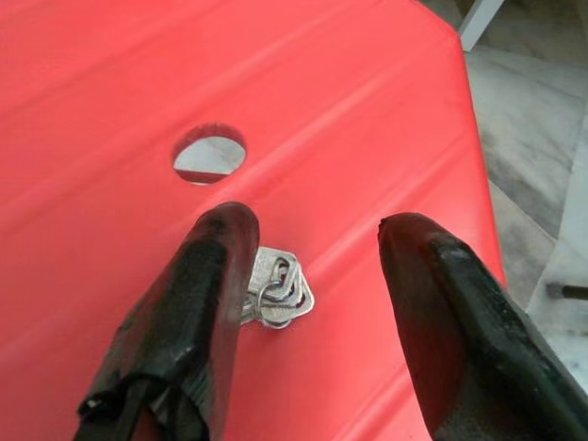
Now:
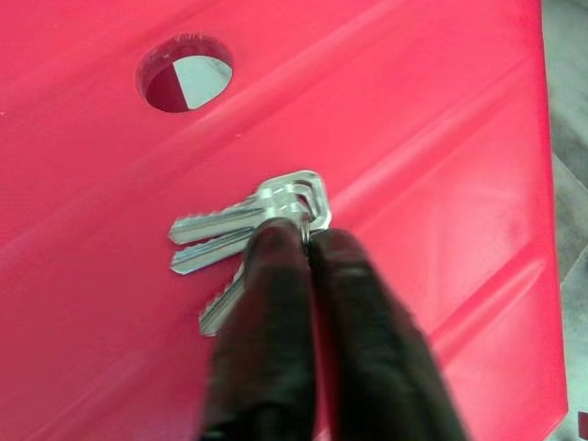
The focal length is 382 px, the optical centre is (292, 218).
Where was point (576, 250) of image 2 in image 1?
[534, 278]
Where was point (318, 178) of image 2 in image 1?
moved
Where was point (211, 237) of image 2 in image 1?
moved
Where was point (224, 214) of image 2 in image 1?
moved
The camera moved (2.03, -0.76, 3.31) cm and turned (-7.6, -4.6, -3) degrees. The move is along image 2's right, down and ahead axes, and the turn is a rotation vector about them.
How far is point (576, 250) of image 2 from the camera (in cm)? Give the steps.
In image 1: (534, 278)
Lens distortion: small
With the camera's turn undone = (534, 278) rotated by (7.6, 4.6, 3) degrees = (573, 243)
Shift in y = 243 − 250 = -7 px, too small to triangulate
Estimated depth ≈ 59.2 cm
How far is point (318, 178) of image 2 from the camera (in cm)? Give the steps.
In image 1: it moved, so can't triangulate
Estimated depth ≈ 11.8 cm
